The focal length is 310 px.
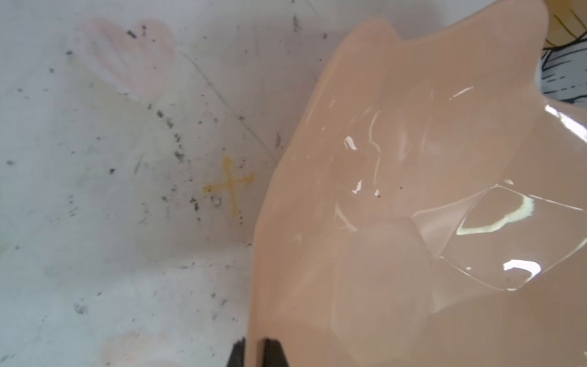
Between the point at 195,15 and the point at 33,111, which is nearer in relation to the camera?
the point at 33,111

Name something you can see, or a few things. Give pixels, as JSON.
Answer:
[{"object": "peach plate", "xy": [444, 175]}]

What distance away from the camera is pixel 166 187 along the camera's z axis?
13.2 cm

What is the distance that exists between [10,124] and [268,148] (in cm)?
10.5

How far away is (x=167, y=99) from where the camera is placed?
129 mm

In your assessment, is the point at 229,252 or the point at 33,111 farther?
the point at 229,252

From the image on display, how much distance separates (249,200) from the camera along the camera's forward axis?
5.96 inches

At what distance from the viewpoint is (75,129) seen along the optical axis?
11.3cm

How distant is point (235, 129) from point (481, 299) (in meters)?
0.189

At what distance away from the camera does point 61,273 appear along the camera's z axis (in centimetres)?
11.4

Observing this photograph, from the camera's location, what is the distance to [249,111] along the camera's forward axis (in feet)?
0.484

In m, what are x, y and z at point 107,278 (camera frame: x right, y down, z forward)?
(-0.079, 0.037, 0.123)

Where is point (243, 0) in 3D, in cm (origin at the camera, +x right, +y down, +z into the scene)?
(-2.4, -7.9, 14.2)

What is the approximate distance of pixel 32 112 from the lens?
0.105 metres

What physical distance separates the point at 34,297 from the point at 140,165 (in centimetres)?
6.3

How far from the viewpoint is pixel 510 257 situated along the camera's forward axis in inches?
8.67

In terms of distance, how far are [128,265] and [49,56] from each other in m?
0.084

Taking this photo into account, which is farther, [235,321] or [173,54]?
[235,321]
